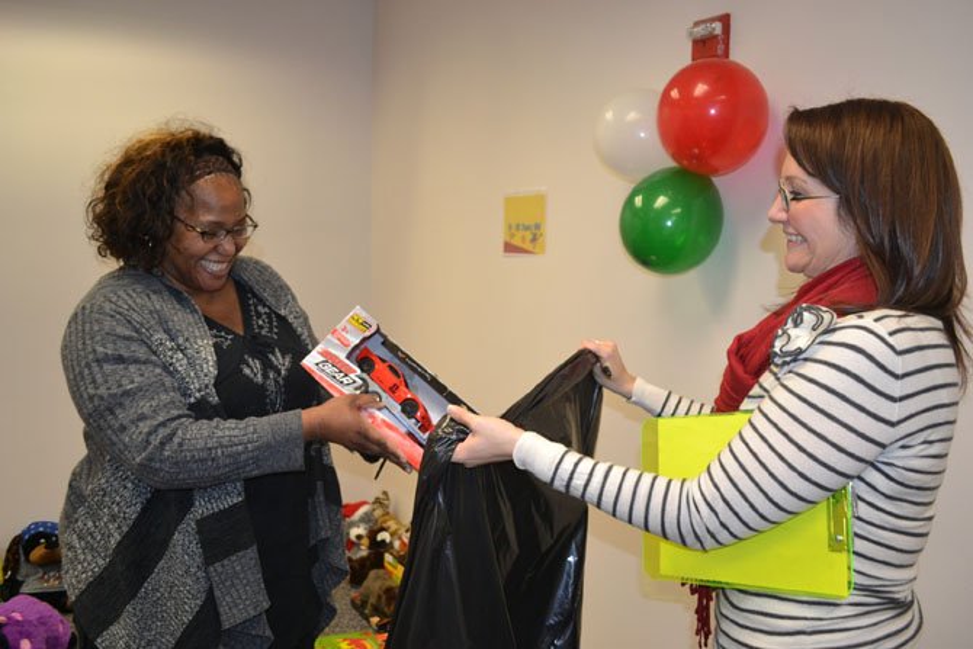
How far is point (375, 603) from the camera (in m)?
3.068
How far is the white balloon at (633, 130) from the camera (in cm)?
214.1
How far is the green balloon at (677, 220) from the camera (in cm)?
198.7
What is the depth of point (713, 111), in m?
1.841
